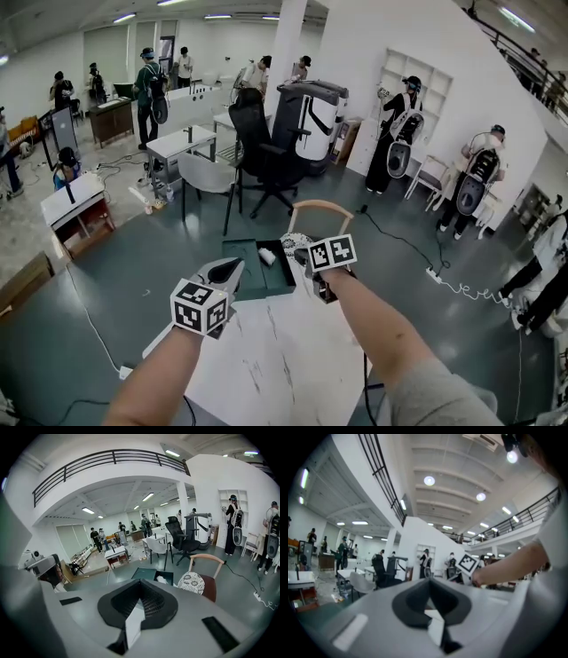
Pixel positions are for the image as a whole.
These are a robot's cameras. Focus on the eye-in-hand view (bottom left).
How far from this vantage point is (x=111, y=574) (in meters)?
1.671

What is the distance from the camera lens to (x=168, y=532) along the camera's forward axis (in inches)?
94.95

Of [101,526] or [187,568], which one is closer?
[187,568]

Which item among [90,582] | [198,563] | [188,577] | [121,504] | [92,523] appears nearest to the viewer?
[188,577]

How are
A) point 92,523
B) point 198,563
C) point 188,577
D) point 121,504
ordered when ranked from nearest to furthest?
point 188,577
point 198,563
point 121,504
point 92,523

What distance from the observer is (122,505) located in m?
4.208

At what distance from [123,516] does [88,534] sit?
360.1 centimetres

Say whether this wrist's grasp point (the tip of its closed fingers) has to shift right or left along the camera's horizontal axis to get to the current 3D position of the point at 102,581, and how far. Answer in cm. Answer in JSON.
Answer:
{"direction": "left", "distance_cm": 96.1}

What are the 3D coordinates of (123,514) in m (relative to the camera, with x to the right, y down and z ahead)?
(-1.487, -3.022, 5.666)

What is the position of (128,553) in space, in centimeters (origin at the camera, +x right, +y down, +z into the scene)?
(-56.4, 33.1, 326.4)

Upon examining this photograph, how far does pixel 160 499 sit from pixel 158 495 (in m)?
1.285

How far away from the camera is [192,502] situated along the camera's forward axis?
143.57 inches

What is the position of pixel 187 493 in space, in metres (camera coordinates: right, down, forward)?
(3.089, -3.489, 3.085)

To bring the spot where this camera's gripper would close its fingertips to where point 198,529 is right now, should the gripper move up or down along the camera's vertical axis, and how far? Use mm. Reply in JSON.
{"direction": "up", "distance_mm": 457}

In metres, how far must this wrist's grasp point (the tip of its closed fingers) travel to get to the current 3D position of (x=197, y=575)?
0.913

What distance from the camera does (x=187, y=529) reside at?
1817 millimetres

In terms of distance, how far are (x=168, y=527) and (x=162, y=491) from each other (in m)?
2.944

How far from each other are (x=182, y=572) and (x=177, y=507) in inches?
241.49

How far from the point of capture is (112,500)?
3.007 meters

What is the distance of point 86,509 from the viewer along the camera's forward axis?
7.143ft

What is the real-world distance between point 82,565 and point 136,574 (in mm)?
3975

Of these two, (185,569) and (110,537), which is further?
(110,537)

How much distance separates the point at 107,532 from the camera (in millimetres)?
5769

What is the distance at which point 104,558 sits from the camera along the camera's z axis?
337.7cm

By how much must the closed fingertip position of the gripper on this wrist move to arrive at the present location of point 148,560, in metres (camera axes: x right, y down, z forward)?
(0.262, 0.342, 1.784)

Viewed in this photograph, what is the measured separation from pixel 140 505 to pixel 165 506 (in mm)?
2673

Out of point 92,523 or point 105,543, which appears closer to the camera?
point 105,543
